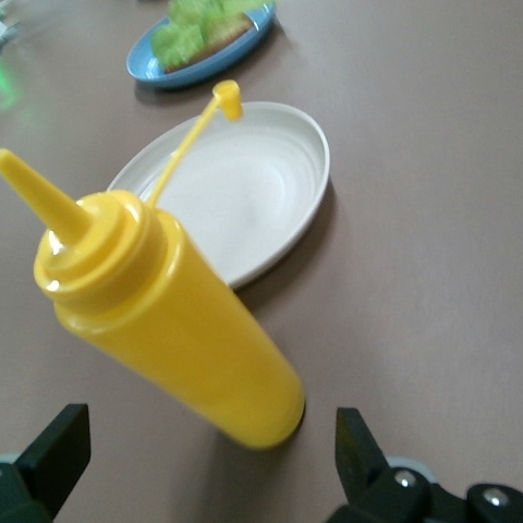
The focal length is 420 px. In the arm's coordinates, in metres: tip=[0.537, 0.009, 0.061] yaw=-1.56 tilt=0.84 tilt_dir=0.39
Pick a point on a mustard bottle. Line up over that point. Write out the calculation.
Mustard bottle: at (129, 283)
Where the gripper would land: (217, 416)
Error right in the picture ~ 0.009 m, ignoring height (the point only appears left of the landing spot because of the viewpoint)
Error up in the picture ~ 0.013 m
Picture right, in the arm's axes = (cos(yaw), sin(yaw)) = (cos(-1.56), sin(-1.56)) = (0.011, -1.000)
Picture up, in the arm's axes = (-sin(yaw), cos(yaw)) = (1.000, 0.011)
Move = error right * picture right + error up * picture up = 0.009 * (0.011, -1.000) + 0.013 * (1.000, 0.011) = (0.013, -0.009) m
Target = tip + move = (0.537, 0.009) + (0.013, -0.009) = (0.550, 0.000) m
Length of the move = sqrt(0.013**2 + (-0.009)**2) = 0.016 m
Lined up to begin with (within 0.02 m)? 0.016 < 0.02, so yes
